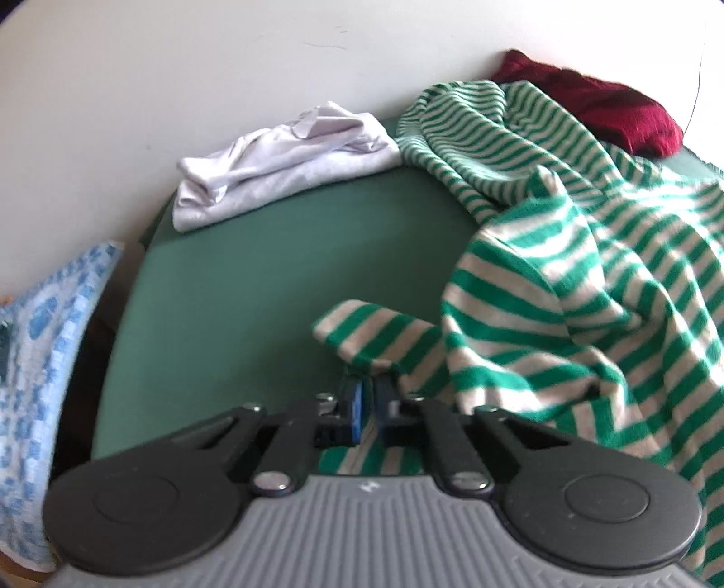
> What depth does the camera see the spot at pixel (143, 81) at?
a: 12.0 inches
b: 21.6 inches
a
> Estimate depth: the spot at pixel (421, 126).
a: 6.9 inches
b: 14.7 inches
b
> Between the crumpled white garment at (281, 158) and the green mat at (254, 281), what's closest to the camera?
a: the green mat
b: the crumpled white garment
a
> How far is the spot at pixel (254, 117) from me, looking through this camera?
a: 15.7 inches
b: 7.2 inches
a
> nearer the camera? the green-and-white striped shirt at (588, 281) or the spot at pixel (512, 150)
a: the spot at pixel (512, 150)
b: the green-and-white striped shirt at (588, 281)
b
